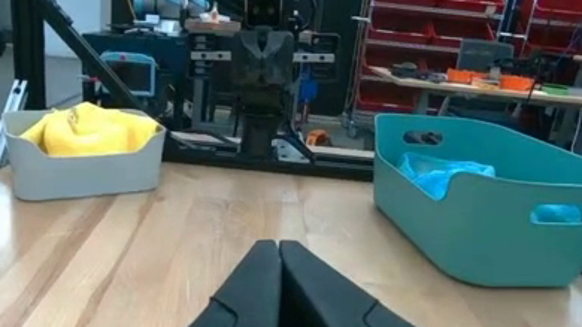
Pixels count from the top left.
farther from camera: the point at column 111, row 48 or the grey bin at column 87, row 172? The point at column 111, row 48 is deeper.
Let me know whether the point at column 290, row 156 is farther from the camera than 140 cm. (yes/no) No.
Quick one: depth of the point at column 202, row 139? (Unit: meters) 0.822 m, roughly.
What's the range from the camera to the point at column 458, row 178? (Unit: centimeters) I'd estimate 46.6 cm.
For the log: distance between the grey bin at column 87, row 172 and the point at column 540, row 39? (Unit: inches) Close to 168.0 in.
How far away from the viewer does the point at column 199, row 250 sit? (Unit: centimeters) 48.9 cm or so.
